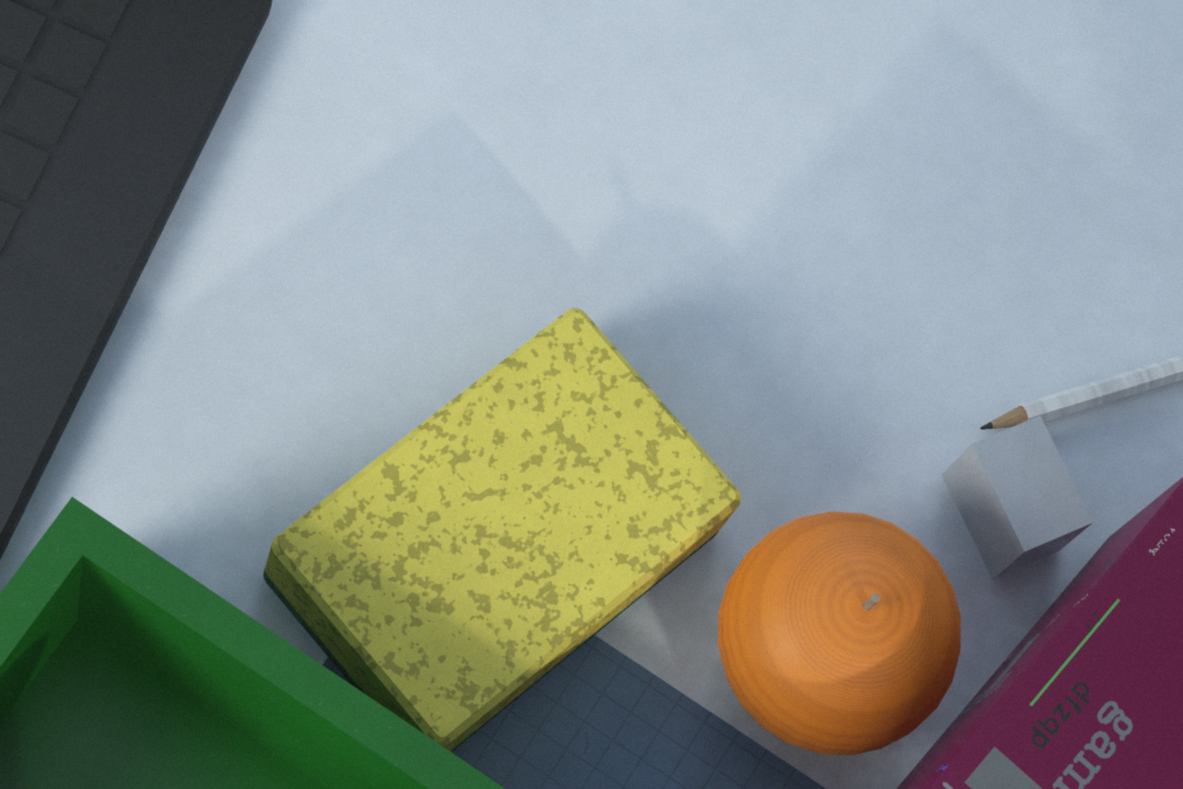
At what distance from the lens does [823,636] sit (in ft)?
2.92

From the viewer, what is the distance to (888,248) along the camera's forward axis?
99.5cm

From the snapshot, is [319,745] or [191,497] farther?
[191,497]

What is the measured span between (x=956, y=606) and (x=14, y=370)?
27.1cm

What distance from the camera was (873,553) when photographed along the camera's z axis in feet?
2.96

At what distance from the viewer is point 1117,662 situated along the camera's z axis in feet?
2.90

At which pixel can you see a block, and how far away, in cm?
[1017, 497], 94.3 cm

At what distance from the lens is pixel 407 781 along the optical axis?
2.798ft

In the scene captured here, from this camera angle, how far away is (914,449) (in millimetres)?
977

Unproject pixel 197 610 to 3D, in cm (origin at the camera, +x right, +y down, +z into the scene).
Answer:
(-10.1, 5.6, 85.0)

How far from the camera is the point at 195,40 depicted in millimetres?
965

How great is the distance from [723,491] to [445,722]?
0.339ft

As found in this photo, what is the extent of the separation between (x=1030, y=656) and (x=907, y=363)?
122 mm

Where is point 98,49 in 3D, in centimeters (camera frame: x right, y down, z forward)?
(-14.3, -10.0, 95.8)

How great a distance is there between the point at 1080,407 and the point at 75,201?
0.991 ft

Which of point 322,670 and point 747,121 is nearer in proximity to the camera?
point 322,670

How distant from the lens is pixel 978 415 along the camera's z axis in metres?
0.98

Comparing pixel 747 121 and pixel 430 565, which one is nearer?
pixel 430 565
